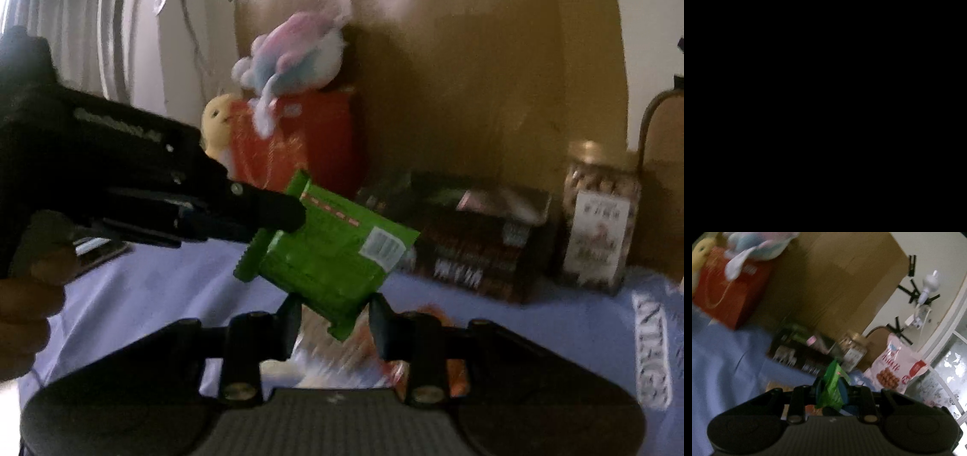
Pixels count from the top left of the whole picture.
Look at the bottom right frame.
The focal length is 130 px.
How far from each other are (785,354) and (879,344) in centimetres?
38.8

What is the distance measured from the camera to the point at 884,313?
474 mm

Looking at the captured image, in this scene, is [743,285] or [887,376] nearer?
[743,285]

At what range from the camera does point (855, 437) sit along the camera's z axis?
45 millimetres

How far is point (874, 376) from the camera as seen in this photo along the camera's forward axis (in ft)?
1.752

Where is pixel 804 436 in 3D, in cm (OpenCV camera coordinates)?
(-1.2, 3.7, 4.5)

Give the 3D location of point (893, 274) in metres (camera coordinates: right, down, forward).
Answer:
(0.225, -0.277, 0.381)

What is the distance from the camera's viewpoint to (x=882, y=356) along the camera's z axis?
51.7 centimetres

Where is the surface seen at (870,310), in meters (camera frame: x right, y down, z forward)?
(0.144, -0.147, 0.455)

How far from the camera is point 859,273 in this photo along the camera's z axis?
0.368m

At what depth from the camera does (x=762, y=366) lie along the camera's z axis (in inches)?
10.37

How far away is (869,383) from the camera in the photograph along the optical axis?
495 mm

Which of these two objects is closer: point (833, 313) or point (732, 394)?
point (732, 394)

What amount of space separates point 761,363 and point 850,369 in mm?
310

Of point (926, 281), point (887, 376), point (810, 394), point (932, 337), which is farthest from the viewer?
point (932, 337)

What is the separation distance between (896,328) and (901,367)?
179 millimetres

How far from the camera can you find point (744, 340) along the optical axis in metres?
0.276

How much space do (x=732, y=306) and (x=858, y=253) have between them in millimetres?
407

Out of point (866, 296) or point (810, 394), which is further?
point (866, 296)

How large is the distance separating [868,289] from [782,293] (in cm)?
29.5

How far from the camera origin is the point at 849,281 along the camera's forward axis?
14.96 inches

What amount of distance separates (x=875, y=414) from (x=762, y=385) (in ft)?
0.777

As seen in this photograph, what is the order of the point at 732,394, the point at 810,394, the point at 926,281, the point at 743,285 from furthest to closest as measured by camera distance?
the point at 926,281 > the point at 743,285 > the point at 732,394 > the point at 810,394
